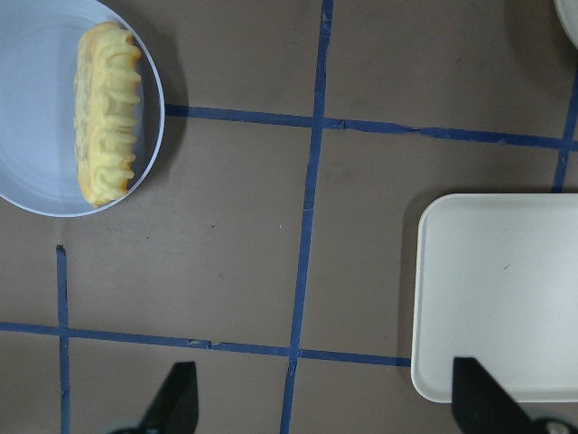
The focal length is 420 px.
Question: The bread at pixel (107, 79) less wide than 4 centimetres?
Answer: No.

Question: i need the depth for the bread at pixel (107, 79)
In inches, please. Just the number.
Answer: 13.1

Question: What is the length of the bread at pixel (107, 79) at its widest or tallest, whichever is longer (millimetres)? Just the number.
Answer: 149

